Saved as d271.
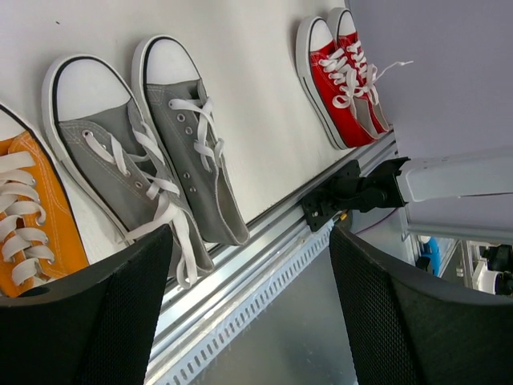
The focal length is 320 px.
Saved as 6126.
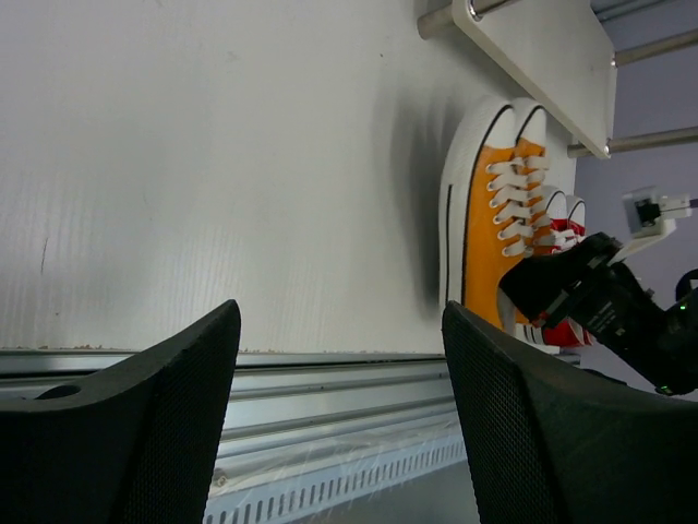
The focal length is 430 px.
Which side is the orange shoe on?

right

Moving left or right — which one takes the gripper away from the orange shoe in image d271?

right

